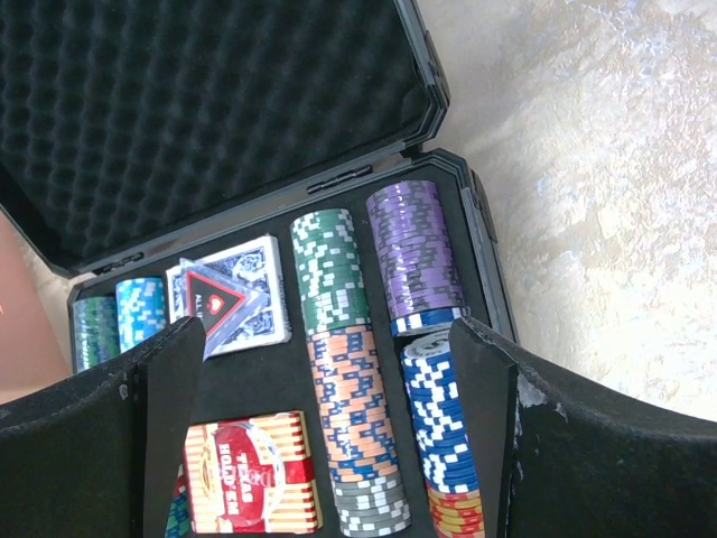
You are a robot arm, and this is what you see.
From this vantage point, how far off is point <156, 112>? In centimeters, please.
Roughly 31.1 centimeters.
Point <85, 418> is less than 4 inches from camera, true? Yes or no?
Yes.
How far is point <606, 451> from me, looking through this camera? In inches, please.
Roughly 2.7 inches.
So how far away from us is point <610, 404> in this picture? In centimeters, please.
Roughly 8.3 centimeters.
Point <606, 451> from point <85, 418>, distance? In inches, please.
Roughly 3.1 inches.
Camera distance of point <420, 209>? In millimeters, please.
Roughly 251 millimeters.
